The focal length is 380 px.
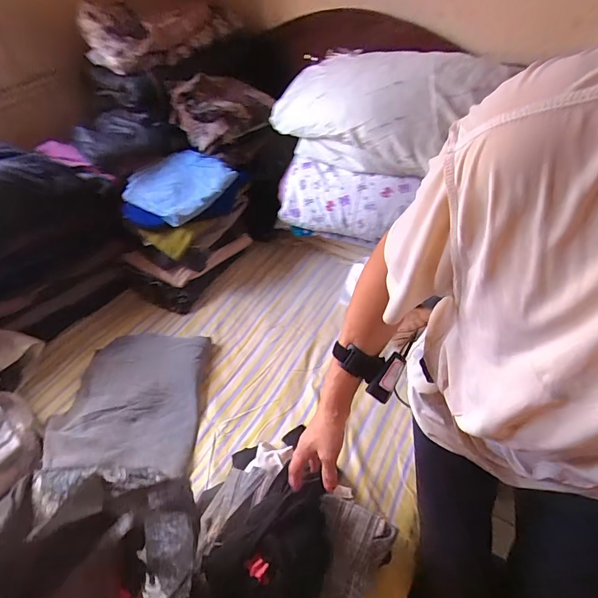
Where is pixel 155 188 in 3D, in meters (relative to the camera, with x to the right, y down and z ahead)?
(-0.407, -0.314, 1.072)

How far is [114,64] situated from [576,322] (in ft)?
4.208

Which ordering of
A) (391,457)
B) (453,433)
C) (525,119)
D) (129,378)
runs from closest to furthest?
(525,119) → (453,433) → (391,457) → (129,378)

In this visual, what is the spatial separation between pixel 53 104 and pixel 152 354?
0.892 metres

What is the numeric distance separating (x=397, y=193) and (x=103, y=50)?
0.899 metres

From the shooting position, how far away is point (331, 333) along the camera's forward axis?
3.505 ft

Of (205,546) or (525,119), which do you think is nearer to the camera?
(525,119)

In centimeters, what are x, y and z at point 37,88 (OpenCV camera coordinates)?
(-79.8, -64.2, 115.3)

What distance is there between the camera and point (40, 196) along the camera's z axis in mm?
1004

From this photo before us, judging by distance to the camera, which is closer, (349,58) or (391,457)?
(391,457)

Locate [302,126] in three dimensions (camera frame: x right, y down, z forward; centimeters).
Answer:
(0.9, -48.5, 106.0)

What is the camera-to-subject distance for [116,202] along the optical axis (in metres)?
1.118

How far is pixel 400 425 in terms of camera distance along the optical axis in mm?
874

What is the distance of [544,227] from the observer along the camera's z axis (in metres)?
0.218

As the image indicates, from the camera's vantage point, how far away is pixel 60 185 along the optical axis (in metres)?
1.011

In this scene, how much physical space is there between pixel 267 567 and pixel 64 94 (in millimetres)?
1386

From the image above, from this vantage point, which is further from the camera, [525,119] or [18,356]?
[18,356]

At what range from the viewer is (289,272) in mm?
1256

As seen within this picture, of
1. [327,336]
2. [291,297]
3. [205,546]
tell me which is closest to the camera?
[205,546]

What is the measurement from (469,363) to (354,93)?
838 millimetres

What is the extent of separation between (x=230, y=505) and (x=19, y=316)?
0.819 m

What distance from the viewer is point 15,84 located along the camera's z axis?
1130 millimetres

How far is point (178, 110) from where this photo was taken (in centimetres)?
111.3
